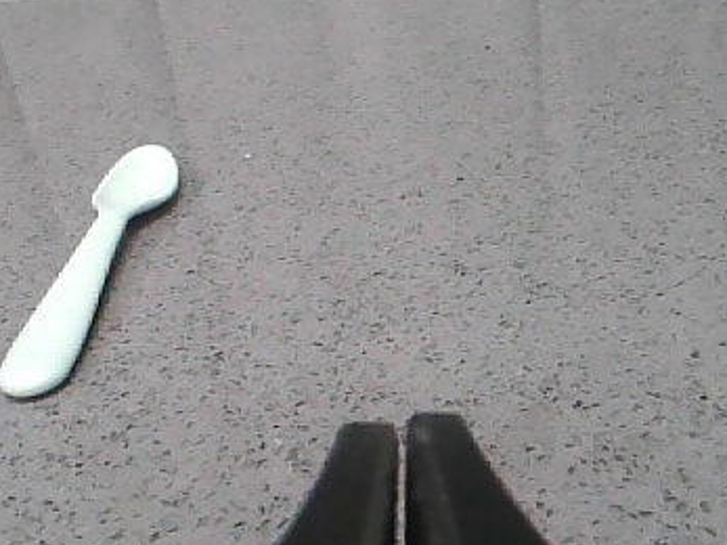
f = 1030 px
[request] Does pixel [466, 95] or the spoon near [89, 273] sit farther from the camera?
[reply] pixel [466, 95]
[request] Tell me the distance from the viewpoint to pixel [688, 141].
[reply] 0.426 m
[request] Check: pixel [549, 202] nearer than 0.21 m to camera? Answer yes or no.
[reply] no
[request] How far is the spoon near [89, 273] to pixel [466, 95]?
[reply] 0.215 m
[request] Pixel [581, 323] and pixel [204, 204]: which of them is farther from the lens?
[reply] pixel [204, 204]
